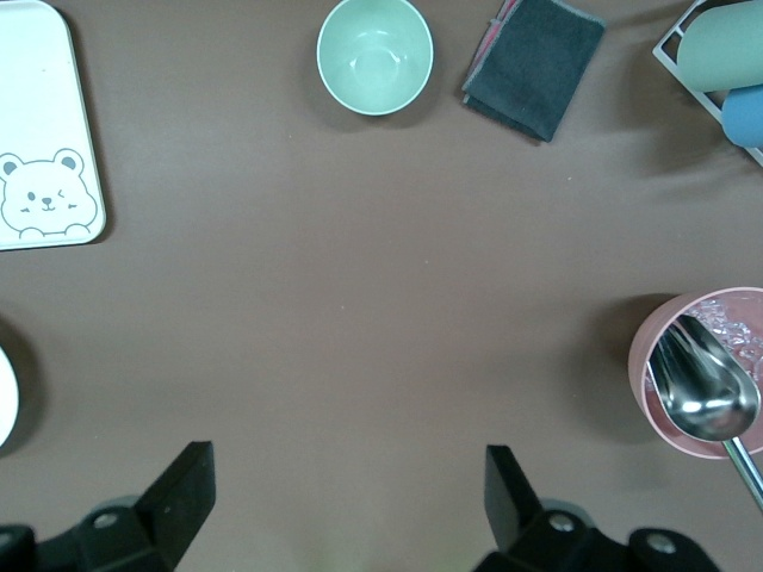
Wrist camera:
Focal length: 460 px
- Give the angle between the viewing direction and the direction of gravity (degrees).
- 10°.
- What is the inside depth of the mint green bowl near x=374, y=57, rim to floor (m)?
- 0.029 meters.
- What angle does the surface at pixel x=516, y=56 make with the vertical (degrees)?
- 84°.
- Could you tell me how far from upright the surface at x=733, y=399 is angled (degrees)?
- 58°.
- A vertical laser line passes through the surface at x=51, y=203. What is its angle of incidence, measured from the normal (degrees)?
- 1°.
